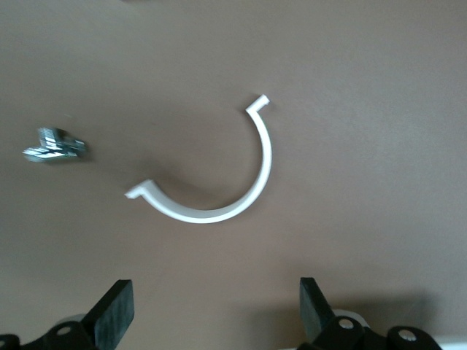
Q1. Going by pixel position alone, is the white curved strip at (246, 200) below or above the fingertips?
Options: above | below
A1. above

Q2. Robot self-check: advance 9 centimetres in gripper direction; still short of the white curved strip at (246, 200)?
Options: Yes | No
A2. Yes

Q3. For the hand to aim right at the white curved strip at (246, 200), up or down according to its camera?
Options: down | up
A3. up

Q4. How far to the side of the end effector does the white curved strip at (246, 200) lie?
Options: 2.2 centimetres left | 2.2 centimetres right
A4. 2.2 centimetres right

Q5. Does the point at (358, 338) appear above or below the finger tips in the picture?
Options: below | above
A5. below

